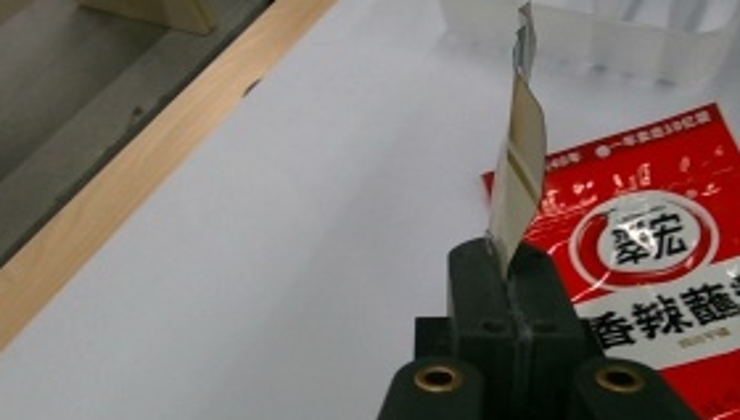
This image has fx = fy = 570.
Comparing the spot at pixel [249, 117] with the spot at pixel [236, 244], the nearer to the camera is the spot at pixel [236, 244].
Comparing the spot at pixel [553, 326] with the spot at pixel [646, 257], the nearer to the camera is the spot at pixel [553, 326].
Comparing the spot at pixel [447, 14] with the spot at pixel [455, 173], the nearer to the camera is the spot at pixel [455, 173].
